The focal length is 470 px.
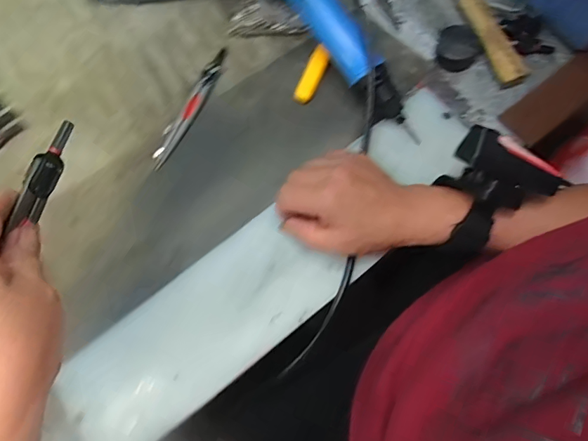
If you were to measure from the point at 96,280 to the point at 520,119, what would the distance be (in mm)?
415

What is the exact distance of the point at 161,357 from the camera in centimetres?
38.7

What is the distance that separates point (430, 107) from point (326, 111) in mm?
94

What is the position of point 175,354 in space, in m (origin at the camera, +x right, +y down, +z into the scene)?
(-0.096, 0.108, 0.387)

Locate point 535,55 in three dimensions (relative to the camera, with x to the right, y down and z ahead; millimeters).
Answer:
(227, -155, 441)

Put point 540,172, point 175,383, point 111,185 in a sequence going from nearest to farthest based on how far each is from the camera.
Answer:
point 540,172
point 175,383
point 111,185

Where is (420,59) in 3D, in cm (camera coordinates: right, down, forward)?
(12.1, -15.5, 44.9)

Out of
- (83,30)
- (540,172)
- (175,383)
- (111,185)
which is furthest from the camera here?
(83,30)

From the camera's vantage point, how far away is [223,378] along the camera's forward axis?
1.254 ft

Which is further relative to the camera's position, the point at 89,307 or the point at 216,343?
the point at 89,307

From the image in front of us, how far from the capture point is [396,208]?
1.136 ft

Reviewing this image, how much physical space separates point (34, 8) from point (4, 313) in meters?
0.422

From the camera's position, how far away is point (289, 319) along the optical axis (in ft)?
1.262

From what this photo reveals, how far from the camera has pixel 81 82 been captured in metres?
0.457

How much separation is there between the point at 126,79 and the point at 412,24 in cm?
28.6

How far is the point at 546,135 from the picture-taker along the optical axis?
431 millimetres

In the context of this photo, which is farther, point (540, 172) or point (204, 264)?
point (204, 264)

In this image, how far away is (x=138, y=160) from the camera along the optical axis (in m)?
0.429

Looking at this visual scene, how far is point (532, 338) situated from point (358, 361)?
52.0cm

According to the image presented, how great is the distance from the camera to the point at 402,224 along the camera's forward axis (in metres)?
0.352

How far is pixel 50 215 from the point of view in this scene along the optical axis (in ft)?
1.378

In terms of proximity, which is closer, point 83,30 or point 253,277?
point 253,277

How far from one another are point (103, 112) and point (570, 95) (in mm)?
437
